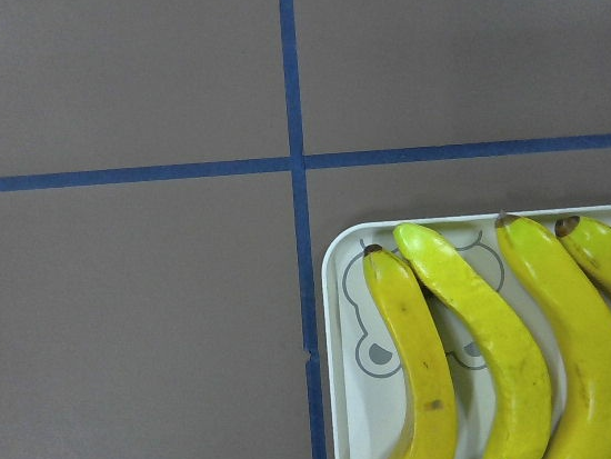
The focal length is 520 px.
**What distance is point (356, 390) from the camera at in centimetres? A rough figure will do. Use a full sentence.**
Measured from the camera, point (356, 390) is 37 cm away.

**Could you estimate how far point (360, 405) is from the camera in centimetres? A rough figure will do. Use a full sentence.**
In this image, the depth of point (360, 405) is roughly 37 cm.

**I want to know how far point (266, 172) is from the camera. Measure in centimetres. A rough figure will do. Use a full sentence.**
Seen from the camera, point (266, 172) lies at a depth of 36 cm.

**How far away does point (180, 133) sit from the point where this was shot in centimetres? A rough figure will do. Use a full sentence.**
Measured from the camera, point (180, 133) is 36 cm away.

**distance from camera to point (38, 310) in centimetres? A rough figure will do. Use a full sentence.**
The depth of point (38, 310) is 36 cm.

**I'd like the distance from the camera to point (356, 287). Measure in centimetres. A rough figure will do. Use a full sentence.**
Relative to the camera, point (356, 287) sits at a depth of 36 cm.

